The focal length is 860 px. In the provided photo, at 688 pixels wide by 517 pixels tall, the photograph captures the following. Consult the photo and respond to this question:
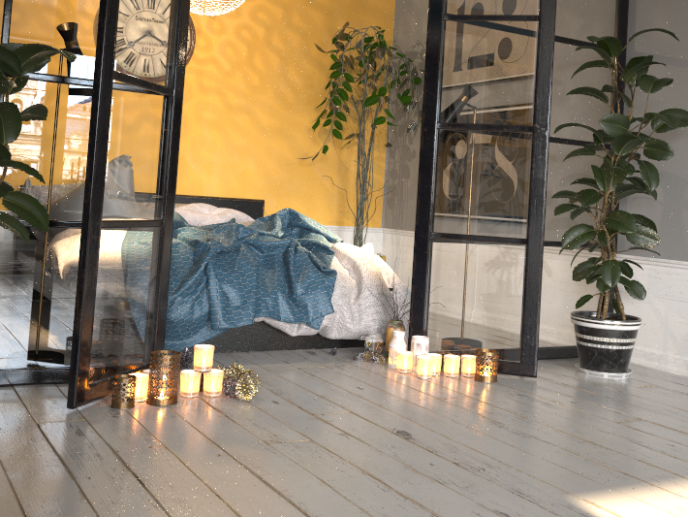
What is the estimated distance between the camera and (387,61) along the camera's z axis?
672 centimetres

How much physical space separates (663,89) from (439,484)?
9.99ft

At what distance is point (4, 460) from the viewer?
8.53 feet

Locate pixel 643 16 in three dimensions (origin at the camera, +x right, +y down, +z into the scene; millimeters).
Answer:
(1743, -1400, 4789)

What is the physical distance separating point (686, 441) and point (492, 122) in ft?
5.76

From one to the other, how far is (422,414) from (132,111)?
162 cm

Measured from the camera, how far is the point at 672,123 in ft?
12.4

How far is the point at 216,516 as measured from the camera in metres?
2.24

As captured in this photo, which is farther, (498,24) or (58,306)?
(498,24)

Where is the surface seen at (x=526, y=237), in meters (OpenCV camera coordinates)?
(0.89, -0.10, 4.18)

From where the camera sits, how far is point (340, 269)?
15.4 ft

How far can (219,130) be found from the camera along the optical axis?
21.5ft

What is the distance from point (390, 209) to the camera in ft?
23.7

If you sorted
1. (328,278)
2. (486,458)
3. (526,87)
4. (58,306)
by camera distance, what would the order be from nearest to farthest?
1. (486,458)
2. (58,306)
3. (526,87)
4. (328,278)

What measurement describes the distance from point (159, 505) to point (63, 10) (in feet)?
6.83

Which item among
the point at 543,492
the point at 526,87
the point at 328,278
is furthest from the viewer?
the point at 328,278

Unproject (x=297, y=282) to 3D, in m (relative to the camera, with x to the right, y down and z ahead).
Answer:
(-0.24, 0.12, 4.47)

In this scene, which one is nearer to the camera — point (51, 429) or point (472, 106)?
point (51, 429)

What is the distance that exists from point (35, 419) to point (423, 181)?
2.13 meters

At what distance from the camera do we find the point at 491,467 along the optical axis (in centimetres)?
276

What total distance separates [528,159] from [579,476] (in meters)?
1.86

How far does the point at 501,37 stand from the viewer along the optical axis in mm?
4165

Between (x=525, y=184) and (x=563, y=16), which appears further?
(x=563, y=16)
